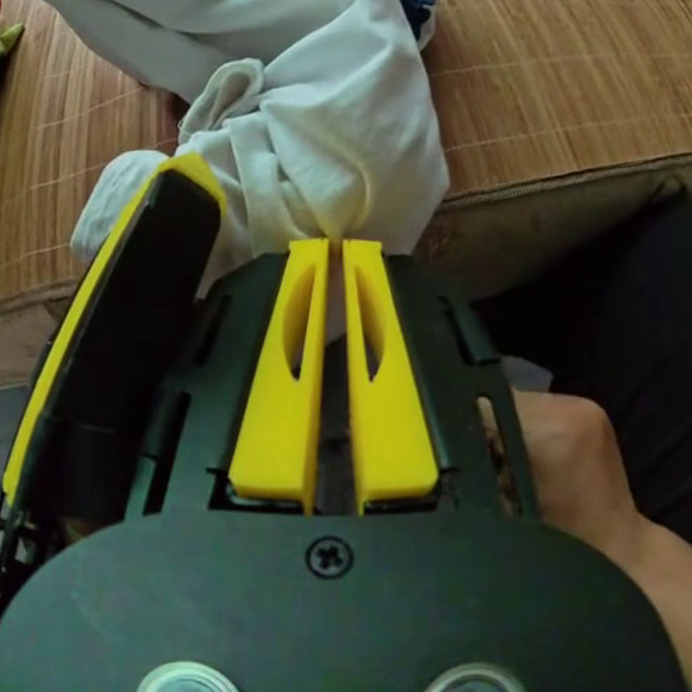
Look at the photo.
Depth comparison of point (23, 294) and point (185, 564): the farther is point (23, 294).
Depth comparison of point (516, 270) and point (606, 385): the farther is point (516, 270).
Depth comparison of point (554, 140) and point (9, 217): the farther is point (9, 217).
Looking through the camera, point (483, 108) is about 25.6 cm away.
The segment joining point (606, 385) and point (23, 294) has a length of 53.4 cm.
The segment joining point (483, 108) and point (554, 140) has a length of 6.4 cm.
